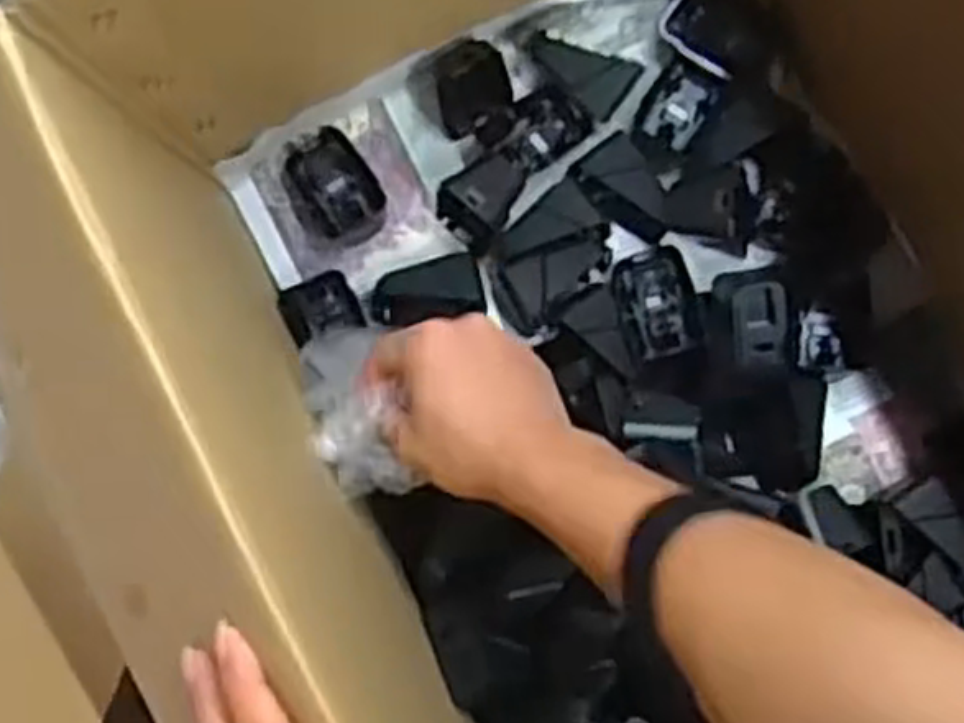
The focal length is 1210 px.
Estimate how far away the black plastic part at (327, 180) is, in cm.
78.6
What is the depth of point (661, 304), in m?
0.772
